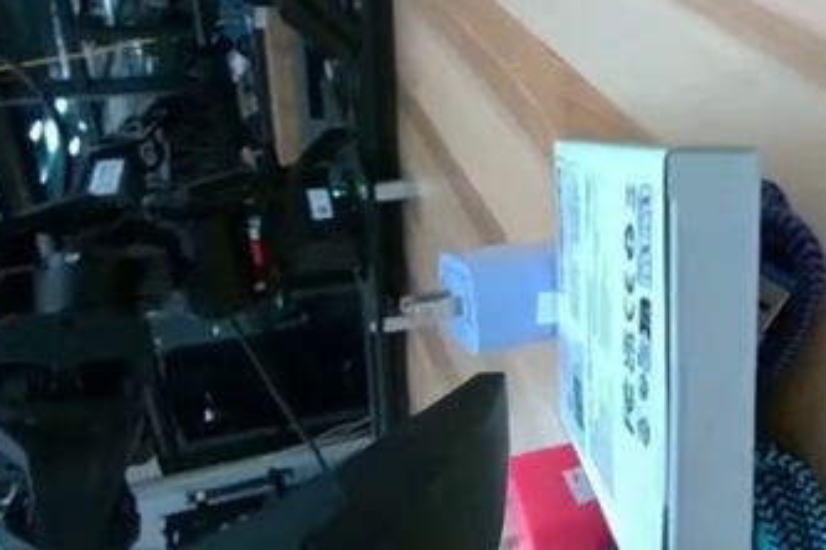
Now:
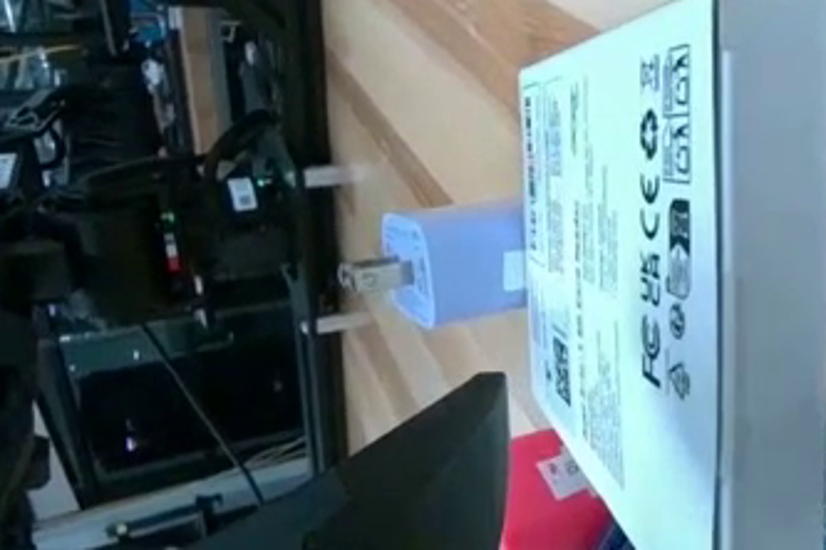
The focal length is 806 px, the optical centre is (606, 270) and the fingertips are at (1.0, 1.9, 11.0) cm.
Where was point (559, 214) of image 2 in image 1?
[577, 275]
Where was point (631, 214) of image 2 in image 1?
[618, 296]
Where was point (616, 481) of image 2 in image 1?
[610, 498]
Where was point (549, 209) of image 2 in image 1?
[571, 268]
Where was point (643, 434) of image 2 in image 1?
[624, 466]
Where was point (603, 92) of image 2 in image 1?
[605, 194]
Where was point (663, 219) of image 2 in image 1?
[636, 308]
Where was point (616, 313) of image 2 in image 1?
[609, 368]
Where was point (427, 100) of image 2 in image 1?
[484, 138]
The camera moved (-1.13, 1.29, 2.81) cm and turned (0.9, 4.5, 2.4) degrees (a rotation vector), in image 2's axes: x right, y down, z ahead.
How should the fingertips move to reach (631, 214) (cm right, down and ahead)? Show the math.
In image 1: (618, 296)
Lens distortion: small
Without the rotation = (618, 296) rotated by (-0.9, -4.5, -2.4) degrees = (556, 310)
Disparity in y = 310 - 214 = 96 px
Pixels from centre = 310 - 270 = 40 px
Depth = (focal length · move down - pixels from centre · move ahead) / disparity = (806 · 1.29 - 40 · 2.81) / 96 = (1039.74 - 112.4) / 96 = 927.34 / 96 = 9.7 cm
Right of the camera = (x - centre x) · depth / focal length = (631 - 606) · 9.7 / 806 = 0.3 cm
Down from the camera = (y - centre y) · depth / focal length = (214 - 270) · 9.7 / 806 = -0.7 cm
From the fingertips = (right, down, depth) - fingertips = (0.3, -0.7, 9.7) - (1.0, 1.9, 11.0) = (-0.7, -2.6, -1.3) cm
If I closed now, would that point be between the fingertips? no
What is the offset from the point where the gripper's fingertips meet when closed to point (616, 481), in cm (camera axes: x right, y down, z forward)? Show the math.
In image 1: (610, 498)
Lens distortion: small
Without the rotation = (610, 498) rotated by (-0.9, -4.5, -2.4) degrees = (556, 513)
Disparity in x = 556 - 616 = -60 px
Pixels from centre = 556 - 606 = -50 px
Depth = (focal length · move right - pixels from centre · move ahead) / disparity = (806 · (-1.13) - (-50) · 2.81) / (-60) = (-910.78 - (-140.5)) / (-60) = -770.28 / (-60) = 12.8 cm
Right of the camera = (x - centre x) · depth / focal length = (616 - 606) · 12.8 / 806 = 0.2 cm
Down from the camera = (y - centre y) · depth / focal length = (481 - 270) · 12.8 / 806 = 3.4 cm
From the fingertips = (right, down, depth) - fingertips = (0.2, 3.4, 12.8) - (1.0, 1.9, 11.0) = (-0.8, 1.5, 1.8) cm
If I closed now, would that point be between the fingertips? no
